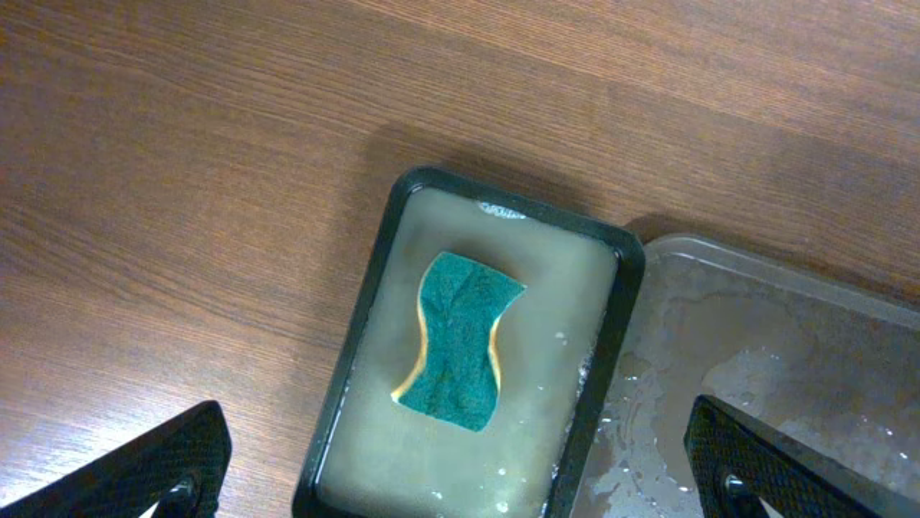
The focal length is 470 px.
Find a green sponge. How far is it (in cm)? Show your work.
Position in the image: (449, 389)
Edges: (439, 418), (479, 264)
Size in the image = √((479 − 439)² + (418 − 264)²) = 159 px
Actual size ≈ 11.2 cm
Distance from the camera = focal length × actual size ÷ size in the image = 470 × 11.2 ÷ 159 = 33.1 cm
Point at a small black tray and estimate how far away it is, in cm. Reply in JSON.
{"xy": [426, 177], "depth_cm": 36.0}
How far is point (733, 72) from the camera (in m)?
0.39
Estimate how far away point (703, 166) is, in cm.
38.0
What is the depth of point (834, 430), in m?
0.37
